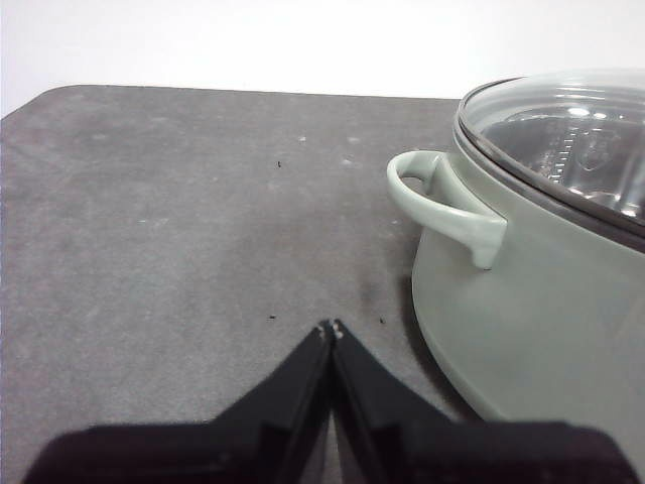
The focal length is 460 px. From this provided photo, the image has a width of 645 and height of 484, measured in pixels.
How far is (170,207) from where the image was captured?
0.417m

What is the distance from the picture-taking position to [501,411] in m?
0.211

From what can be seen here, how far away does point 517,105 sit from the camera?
0.293 meters

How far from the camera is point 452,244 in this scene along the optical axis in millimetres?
216

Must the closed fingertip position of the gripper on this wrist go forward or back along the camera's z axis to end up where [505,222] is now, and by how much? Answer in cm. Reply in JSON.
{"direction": "forward", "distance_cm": 5.1}

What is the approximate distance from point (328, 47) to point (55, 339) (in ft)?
1.943

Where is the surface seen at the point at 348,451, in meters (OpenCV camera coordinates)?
(0.004, 0.044, 0.097)

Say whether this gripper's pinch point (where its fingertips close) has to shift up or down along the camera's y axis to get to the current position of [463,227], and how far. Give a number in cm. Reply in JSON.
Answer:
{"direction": "up", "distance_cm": 3.3}

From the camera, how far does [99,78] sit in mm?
714

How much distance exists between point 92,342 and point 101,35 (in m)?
0.579

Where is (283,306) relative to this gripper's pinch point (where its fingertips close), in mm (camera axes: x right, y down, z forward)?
(-32, 17, 183)

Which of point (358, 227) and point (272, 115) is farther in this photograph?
point (272, 115)

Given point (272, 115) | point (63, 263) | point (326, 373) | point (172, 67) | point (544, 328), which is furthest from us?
point (172, 67)

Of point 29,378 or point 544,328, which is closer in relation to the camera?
point 544,328

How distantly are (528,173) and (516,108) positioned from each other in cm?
13.4

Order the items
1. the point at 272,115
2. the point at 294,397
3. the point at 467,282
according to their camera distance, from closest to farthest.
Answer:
the point at 294,397
the point at 467,282
the point at 272,115

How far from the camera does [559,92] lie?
0.303 m

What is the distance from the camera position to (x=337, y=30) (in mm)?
704

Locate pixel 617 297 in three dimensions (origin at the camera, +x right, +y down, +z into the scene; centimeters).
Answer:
(9.8, 1.9, 15.8)

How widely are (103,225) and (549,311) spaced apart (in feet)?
1.137

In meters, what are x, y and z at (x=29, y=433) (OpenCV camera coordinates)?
(-0.149, 0.095, 0.228)

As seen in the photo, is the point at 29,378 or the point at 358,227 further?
the point at 358,227

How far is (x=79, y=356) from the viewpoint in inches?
10.60

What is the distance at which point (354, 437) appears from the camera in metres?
0.088

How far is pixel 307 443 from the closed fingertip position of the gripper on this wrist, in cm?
4.3

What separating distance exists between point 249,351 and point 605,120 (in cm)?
27.8

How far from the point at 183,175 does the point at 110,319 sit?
210mm
